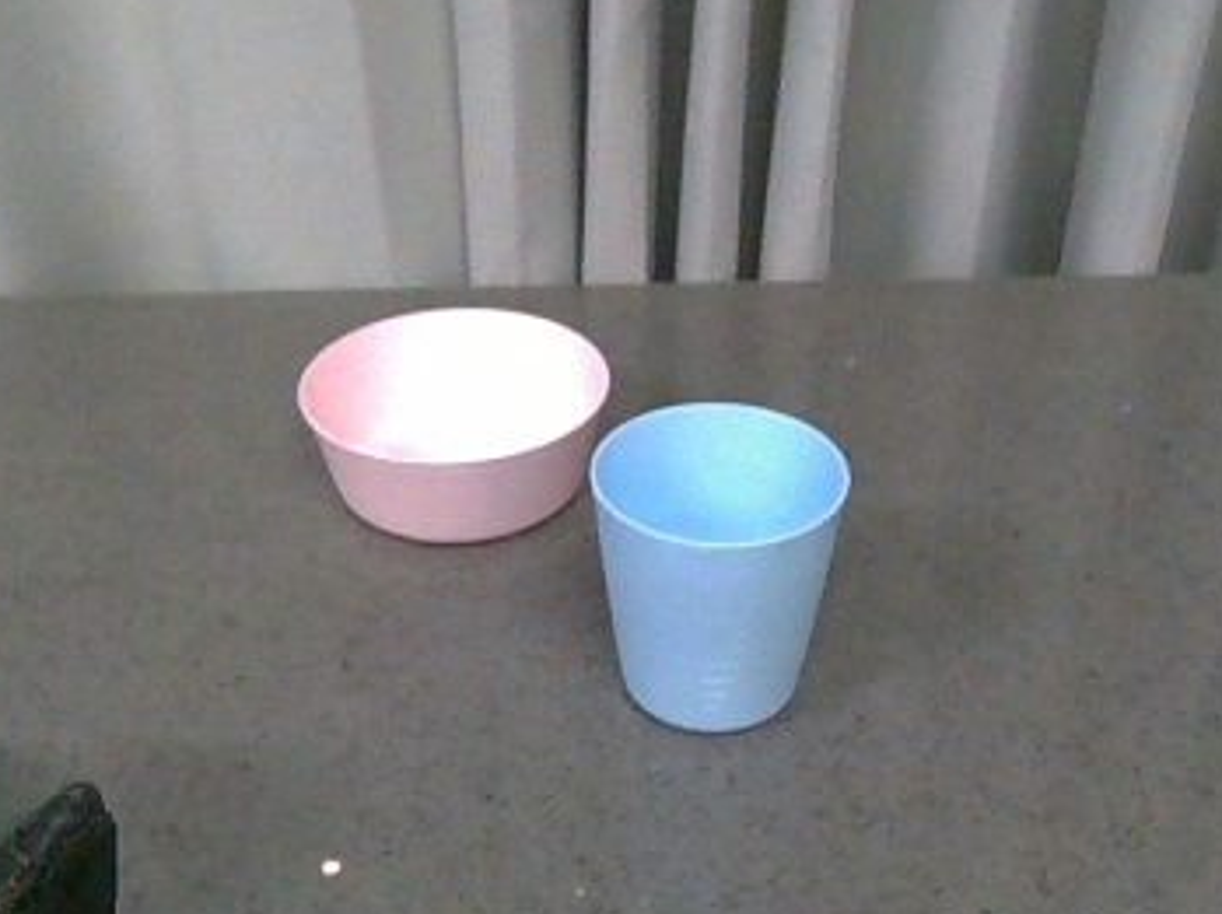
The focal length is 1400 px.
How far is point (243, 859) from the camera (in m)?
0.399
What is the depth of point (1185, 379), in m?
0.632
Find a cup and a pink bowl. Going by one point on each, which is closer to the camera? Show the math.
Cup: at (716, 495), depth ≈ 45.5 cm
Pink bowl: at (456, 414), depth ≈ 59.7 cm
Compare the depths: 45.5 < 59.7
Closer: cup
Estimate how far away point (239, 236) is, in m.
0.721
